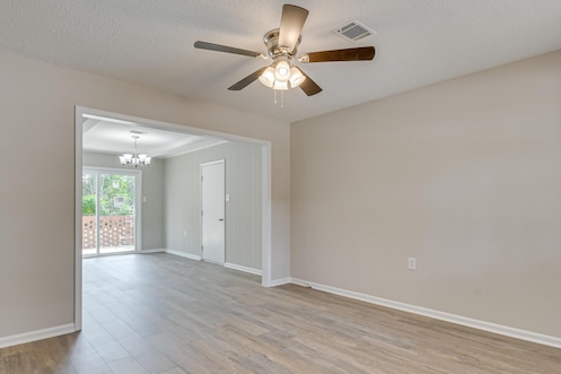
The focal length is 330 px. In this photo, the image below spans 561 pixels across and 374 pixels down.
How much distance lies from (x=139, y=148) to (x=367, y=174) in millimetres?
5339

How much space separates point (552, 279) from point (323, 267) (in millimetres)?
2429

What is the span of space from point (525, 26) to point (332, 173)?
248 centimetres

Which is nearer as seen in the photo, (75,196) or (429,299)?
(75,196)

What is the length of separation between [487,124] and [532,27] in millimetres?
920

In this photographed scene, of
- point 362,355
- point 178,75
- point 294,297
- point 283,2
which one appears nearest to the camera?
point 283,2

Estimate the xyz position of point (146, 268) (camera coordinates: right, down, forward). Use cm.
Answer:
(-250, 151, 586)

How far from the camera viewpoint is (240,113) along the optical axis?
4430mm

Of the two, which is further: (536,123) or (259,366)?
(536,123)

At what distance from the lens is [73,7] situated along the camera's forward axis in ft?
6.86

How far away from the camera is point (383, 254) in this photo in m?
3.91

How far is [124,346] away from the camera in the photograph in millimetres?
2582

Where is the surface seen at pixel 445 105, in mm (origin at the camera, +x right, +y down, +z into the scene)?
(1707, -840, 3501)

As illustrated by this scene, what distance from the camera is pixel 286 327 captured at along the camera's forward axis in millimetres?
3106

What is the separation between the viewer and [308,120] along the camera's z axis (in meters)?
4.85

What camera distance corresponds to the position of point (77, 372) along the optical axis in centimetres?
217

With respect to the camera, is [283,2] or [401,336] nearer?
[283,2]

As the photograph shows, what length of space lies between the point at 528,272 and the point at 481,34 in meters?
2.04

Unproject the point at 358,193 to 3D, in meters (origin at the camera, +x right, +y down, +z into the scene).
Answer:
(0.98, 0.09, 4.20)

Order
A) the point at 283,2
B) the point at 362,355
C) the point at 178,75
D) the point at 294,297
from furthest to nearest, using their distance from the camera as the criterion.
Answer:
the point at 294,297, the point at 178,75, the point at 362,355, the point at 283,2

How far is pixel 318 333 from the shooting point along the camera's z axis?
2.95 metres

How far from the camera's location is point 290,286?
4.71 meters

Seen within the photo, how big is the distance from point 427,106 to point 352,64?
1.14 metres
